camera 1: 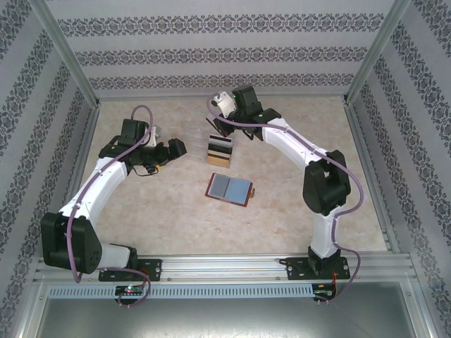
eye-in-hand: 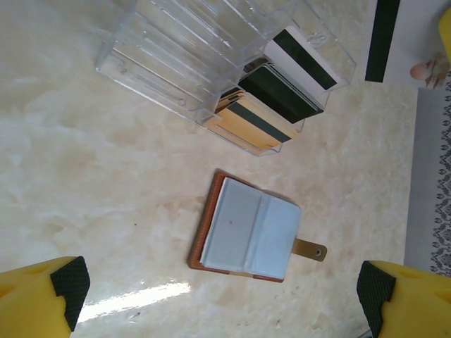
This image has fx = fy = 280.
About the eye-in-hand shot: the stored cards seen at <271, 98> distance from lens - 257 mm.
